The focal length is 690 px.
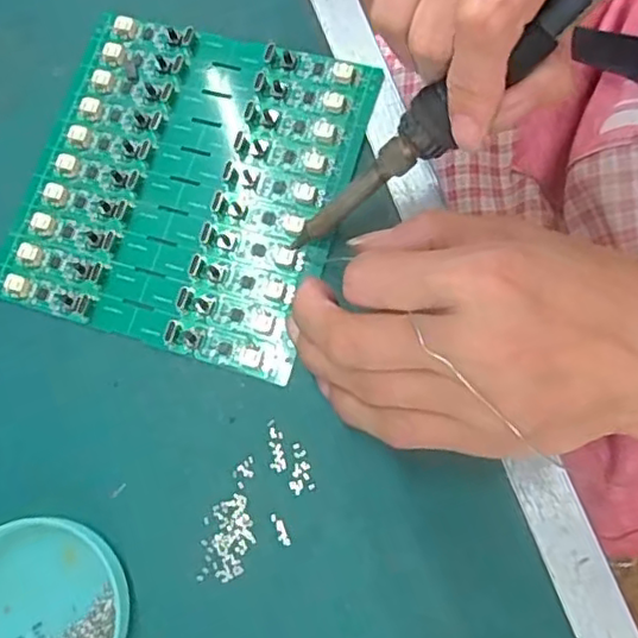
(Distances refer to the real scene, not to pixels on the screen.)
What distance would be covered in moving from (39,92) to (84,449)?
0.539ft

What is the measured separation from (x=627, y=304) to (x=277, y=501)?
139 millimetres

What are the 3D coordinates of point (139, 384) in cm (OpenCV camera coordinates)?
(-7.1, 2.5, 27.3)

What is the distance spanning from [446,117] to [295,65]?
97mm

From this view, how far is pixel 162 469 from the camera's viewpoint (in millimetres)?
266

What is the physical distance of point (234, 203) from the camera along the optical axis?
0.924 feet

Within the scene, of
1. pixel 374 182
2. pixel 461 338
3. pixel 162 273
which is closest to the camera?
pixel 461 338

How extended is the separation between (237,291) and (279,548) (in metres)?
0.098

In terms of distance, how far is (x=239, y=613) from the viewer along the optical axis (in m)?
0.253

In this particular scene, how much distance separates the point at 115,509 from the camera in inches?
10.38

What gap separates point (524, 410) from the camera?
22.0cm

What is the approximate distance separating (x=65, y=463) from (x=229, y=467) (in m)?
0.064

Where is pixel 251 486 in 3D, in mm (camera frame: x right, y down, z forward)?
(-26, 62, 261)

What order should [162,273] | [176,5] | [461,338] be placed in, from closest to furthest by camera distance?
[461,338], [162,273], [176,5]

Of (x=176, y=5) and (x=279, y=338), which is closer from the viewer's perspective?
(x=279, y=338)

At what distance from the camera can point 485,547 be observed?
248 millimetres

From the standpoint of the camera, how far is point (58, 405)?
0.273 metres

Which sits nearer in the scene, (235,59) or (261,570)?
(261,570)

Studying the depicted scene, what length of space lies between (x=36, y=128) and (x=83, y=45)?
4.6 cm

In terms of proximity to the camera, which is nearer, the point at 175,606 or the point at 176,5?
the point at 175,606

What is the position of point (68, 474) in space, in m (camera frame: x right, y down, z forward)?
(-0.096, 0.059, 0.267)

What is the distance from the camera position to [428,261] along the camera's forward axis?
8.68 inches

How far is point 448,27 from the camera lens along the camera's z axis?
210mm
